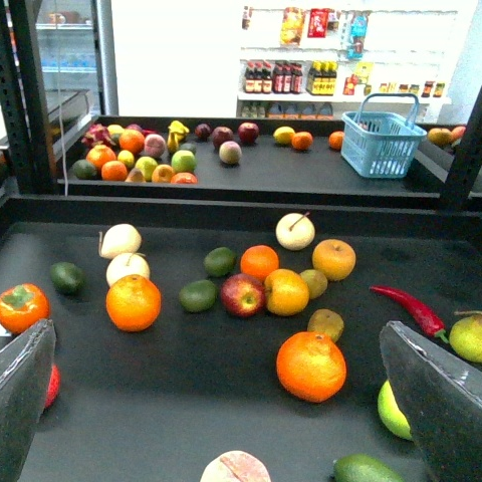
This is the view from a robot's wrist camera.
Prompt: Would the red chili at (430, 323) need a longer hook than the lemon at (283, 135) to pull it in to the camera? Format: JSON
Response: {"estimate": "no"}

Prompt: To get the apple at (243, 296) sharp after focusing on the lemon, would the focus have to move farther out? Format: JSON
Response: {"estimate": "no"}

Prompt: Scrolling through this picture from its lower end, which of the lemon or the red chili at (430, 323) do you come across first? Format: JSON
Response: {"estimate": "the red chili"}

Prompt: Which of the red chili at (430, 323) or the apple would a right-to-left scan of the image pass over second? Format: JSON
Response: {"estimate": "the apple"}

